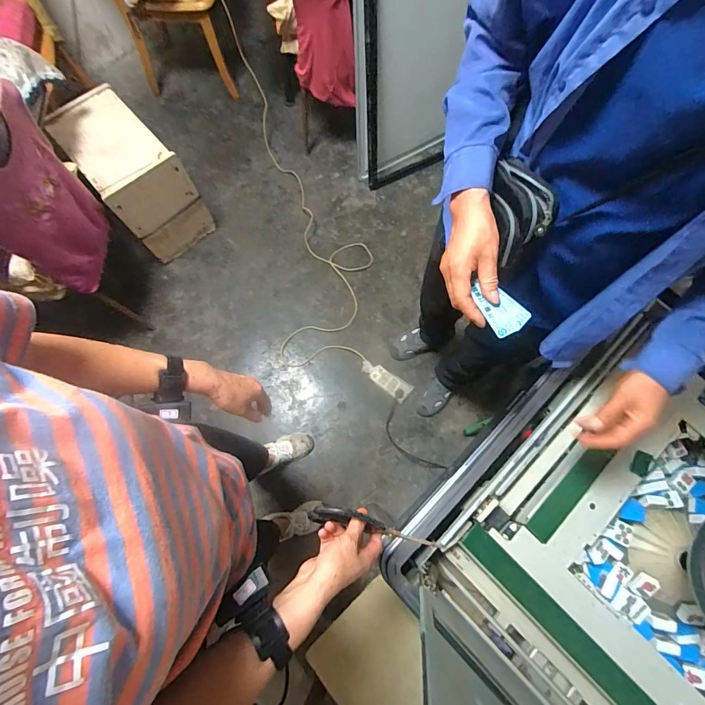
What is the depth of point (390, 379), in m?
1.54
